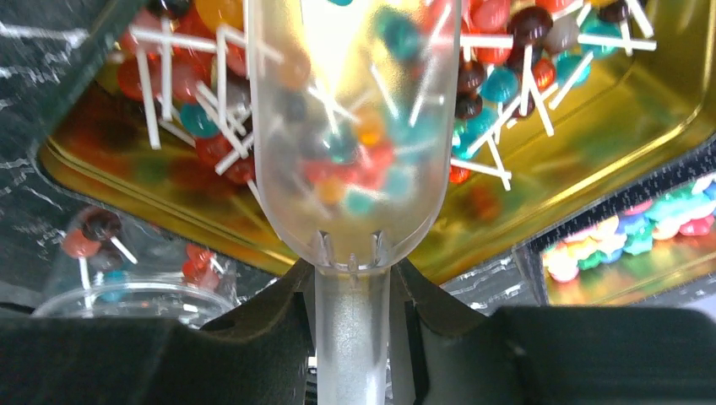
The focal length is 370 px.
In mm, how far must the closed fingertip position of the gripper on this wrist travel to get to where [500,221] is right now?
79

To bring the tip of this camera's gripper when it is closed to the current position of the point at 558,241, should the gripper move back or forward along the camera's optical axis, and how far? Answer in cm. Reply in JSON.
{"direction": "forward", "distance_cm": 3.1}

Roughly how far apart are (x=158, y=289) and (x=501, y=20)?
0.236 meters

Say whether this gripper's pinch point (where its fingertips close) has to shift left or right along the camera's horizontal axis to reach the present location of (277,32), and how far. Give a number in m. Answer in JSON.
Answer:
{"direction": "left", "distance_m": 0.022}

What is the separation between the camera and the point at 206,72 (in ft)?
0.390

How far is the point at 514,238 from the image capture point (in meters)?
0.172

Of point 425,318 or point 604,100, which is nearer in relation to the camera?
point 425,318

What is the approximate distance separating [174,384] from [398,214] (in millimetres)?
93

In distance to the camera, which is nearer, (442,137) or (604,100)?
(442,137)

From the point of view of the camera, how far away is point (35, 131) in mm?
139

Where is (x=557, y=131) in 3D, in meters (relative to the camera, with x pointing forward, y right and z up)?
(0.184, 0.101, 0.038)

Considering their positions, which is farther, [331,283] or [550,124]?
[550,124]

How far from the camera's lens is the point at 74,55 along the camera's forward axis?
12.2 centimetres

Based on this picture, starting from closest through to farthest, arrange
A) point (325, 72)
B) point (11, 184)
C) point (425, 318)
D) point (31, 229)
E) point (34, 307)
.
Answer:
point (425, 318) → point (325, 72) → point (11, 184) → point (31, 229) → point (34, 307)

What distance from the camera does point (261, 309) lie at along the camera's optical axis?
0.083m

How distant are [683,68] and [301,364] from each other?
0.180 meters

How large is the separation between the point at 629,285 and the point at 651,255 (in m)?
0.033

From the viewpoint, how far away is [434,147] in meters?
0.121

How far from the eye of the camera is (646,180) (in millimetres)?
174

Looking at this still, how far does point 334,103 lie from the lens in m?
0.114

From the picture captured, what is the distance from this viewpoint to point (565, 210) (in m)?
0.165

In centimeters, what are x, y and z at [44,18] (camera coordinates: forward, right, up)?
(11.3, -9.8, 5.8)

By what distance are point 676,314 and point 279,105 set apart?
0.105 meters

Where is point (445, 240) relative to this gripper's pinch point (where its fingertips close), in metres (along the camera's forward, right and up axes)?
(0.046, 0.048, 0.001)

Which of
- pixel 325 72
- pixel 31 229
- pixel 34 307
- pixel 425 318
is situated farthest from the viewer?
pixel 34 307

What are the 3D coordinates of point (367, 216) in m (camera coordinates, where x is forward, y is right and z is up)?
(0.118, 0.003, -0.003)

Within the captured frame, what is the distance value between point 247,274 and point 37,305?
130 mm
